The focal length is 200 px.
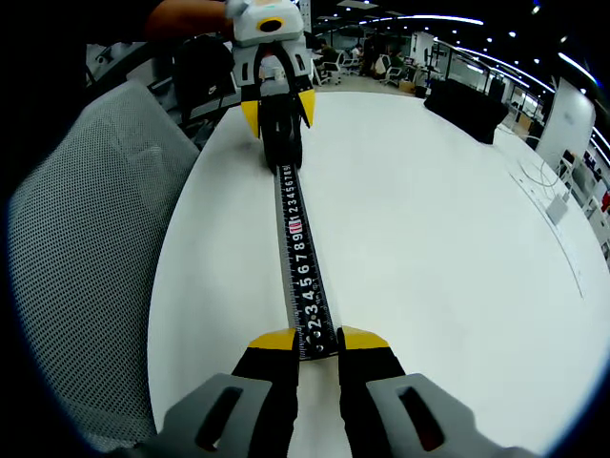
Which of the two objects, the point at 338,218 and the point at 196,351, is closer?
the point at 196,351

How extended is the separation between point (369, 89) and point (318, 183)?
4.050m

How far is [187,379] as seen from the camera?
0.328 feet

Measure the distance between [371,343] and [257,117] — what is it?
238mm

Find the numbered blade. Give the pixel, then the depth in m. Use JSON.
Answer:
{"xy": [300, 257], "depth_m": 0.151}

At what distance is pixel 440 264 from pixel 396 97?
58.4 centimetres

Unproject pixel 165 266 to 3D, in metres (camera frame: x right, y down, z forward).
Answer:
(-0.147, 0.033, 0.161)

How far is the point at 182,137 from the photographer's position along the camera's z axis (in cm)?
27.2

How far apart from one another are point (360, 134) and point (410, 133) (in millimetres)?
105

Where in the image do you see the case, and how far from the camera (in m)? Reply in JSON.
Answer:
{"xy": [284, 142], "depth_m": 0.203}

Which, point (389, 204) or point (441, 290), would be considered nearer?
point (441, 290)

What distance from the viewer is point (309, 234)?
16.2cm

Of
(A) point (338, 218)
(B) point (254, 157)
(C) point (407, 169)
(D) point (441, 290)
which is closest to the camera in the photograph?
(D) point (441, 290)

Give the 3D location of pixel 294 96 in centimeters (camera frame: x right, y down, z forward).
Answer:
(-2.2, -16.0, 19.7)

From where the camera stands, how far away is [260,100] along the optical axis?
7.82 inches

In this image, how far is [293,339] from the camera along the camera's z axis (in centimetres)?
8.8

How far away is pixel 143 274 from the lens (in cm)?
16.1

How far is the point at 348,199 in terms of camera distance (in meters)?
0.202

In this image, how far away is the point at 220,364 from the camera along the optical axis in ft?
0.364
